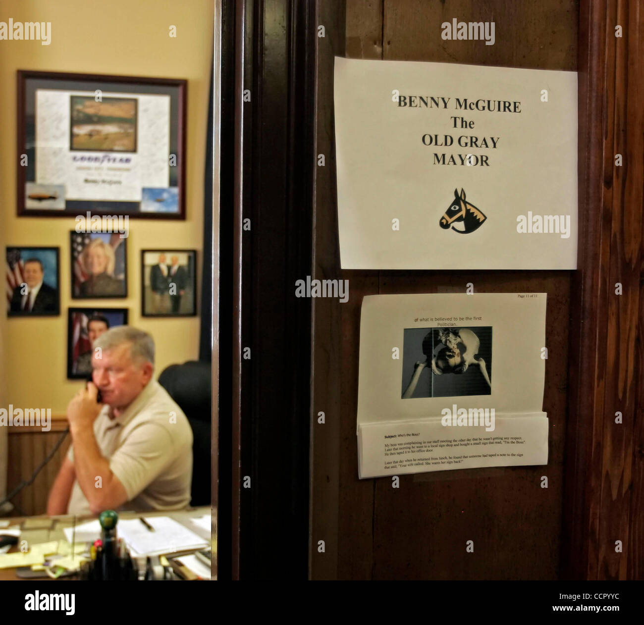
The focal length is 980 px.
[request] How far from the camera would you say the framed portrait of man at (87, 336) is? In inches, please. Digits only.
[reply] 152.7
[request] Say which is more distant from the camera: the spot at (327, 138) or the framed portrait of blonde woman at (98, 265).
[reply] framed portrait of blonde woman at (98, 265)
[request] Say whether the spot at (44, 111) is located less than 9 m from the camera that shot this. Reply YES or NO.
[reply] YES
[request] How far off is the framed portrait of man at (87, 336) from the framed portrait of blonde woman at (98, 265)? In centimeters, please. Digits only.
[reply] 28.3
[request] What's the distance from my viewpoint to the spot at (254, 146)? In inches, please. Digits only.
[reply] 83.3
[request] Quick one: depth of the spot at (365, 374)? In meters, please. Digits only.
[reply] 2.159
